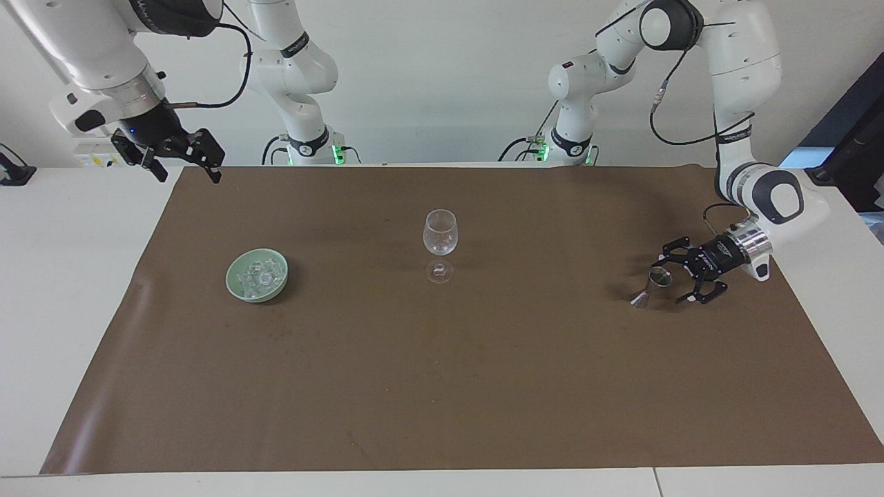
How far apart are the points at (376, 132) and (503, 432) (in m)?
1.46
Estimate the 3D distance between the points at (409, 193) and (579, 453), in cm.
75.1
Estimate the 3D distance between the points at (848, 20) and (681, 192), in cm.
113.6
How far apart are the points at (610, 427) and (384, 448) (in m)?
0.44
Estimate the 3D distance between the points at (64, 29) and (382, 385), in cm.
72.3
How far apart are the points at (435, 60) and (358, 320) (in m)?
1.12
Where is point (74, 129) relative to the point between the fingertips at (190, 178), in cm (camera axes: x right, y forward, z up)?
-2.7, -19.6, 2.9
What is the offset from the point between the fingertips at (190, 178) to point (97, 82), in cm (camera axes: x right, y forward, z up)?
1.4, -21.3, 8.1
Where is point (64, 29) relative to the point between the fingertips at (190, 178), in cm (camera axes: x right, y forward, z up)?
2.2, -26.7, 11.7
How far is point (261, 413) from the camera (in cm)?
83.6
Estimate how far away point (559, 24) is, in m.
1.54
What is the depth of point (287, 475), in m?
0.77
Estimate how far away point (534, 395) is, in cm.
86.6
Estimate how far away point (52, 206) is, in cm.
113.1
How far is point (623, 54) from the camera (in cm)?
100.0
